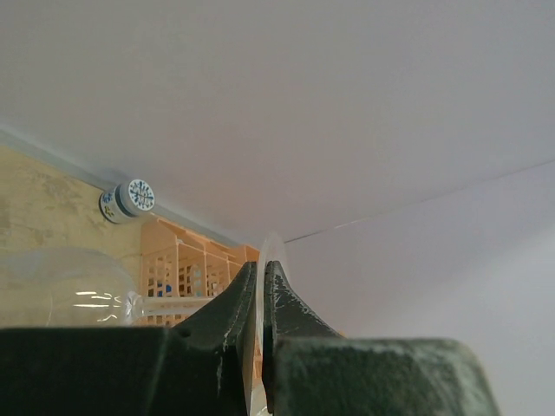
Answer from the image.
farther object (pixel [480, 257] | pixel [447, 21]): Pixel [480, 257].
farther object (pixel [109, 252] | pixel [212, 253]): Pixel [212, 253].
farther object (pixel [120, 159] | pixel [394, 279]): Pixel [394, 279].
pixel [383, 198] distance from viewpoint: 34.3 inches.
